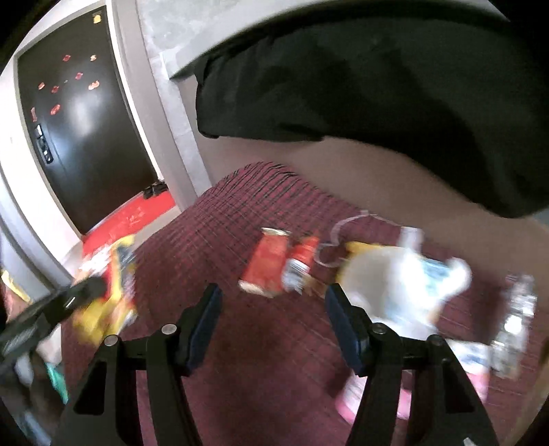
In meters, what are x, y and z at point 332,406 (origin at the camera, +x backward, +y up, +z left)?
(-0.120, -0.137, -0.047)

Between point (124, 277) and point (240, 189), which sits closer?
point (124, 277)

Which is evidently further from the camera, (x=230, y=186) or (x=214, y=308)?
(x=230, y=186)

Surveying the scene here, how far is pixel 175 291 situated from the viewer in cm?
23.6

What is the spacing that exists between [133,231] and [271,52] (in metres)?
1.545

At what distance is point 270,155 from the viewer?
0.383m

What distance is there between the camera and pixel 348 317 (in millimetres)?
81

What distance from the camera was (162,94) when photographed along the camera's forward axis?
46.1 centimetres

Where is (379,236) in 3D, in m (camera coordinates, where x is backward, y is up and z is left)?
(-0.239, -0.005, -0.132)

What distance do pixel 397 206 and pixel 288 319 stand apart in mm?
195

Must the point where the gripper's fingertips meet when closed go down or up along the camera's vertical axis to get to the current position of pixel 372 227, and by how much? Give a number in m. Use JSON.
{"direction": "up", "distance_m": 0.043}

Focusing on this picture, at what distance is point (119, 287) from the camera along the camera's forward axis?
13.1cm

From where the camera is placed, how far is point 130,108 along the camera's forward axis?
1.341 m

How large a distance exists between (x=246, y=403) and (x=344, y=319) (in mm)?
127

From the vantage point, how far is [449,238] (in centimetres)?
19.3

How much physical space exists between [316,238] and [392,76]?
7.52 inches

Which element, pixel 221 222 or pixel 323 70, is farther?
pixel 221 222

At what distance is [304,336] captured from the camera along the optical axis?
0.173 meters

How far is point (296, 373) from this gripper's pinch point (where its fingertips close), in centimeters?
8.6

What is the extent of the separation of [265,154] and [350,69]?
0.844 feet

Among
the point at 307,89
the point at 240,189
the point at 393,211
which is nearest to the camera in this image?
the point at 307,89

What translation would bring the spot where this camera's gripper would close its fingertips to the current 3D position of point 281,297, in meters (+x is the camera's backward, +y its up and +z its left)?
(-0.078, -0.030, -0.008)

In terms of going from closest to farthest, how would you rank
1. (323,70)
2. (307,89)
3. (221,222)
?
(323,70) < (307,89) < (221,222)

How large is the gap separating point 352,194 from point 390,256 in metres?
0.127

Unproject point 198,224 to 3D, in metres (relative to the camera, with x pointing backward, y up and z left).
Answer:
(-0.318, 0.012, 0.117)

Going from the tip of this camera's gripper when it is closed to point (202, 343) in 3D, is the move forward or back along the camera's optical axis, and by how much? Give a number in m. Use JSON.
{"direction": "back", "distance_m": 0.053}

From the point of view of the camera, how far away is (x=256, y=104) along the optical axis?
28.2 centimetres
